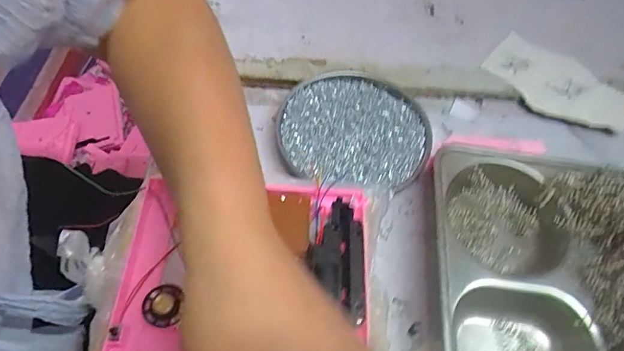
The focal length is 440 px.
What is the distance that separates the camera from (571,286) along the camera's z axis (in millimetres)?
310

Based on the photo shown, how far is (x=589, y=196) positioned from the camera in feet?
1.08

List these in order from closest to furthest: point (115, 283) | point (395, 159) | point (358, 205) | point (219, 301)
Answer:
point (219, 301)
point (115, 283)
point (358, 205)
point (395, 159)

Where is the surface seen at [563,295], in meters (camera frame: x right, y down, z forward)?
(0.175, 0.083, 0.304)

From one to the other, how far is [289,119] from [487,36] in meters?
0.23

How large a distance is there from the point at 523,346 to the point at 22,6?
1.241ft

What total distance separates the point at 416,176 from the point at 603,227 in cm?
14.3

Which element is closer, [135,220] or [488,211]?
[135,220]

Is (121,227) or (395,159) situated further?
(395,159)

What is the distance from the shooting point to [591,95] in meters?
0.44

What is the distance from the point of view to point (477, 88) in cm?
44.2

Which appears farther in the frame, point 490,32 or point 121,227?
point 490,32

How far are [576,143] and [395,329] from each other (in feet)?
0.87

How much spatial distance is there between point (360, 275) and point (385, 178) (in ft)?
0.31

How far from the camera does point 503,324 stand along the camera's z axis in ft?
1.04

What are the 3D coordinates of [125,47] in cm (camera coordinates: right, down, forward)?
(-11.6, -8.0, 27.5)

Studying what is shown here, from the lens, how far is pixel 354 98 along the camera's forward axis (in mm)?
416

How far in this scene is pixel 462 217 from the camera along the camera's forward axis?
362mm

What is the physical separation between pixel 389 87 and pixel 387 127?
47 mm

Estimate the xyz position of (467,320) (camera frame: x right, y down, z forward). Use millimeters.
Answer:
(114, 106, 321)

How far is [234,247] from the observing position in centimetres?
18.8

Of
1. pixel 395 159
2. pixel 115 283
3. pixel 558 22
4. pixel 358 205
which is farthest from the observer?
pixel 558 22

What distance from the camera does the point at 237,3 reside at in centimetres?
54.7
